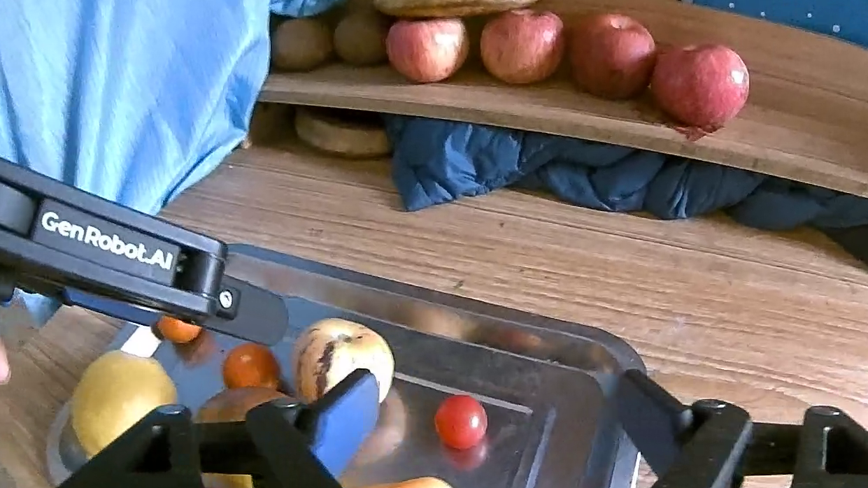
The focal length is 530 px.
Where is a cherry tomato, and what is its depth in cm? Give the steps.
Pixel: (462, 419)
Endpoints: (434, 422), (487, 422)
Size in the image = 487 - 434 = 53 px
Physical size: about 2.4 cm
Distance from the camera = focal length * physical size / size in the image = 530 * 2.4 / 53 = 24.0 cm
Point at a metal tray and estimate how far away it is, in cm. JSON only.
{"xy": [555, 454], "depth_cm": 23.3}
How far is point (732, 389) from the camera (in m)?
0.257
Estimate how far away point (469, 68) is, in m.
0.415
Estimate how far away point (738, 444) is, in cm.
7.8
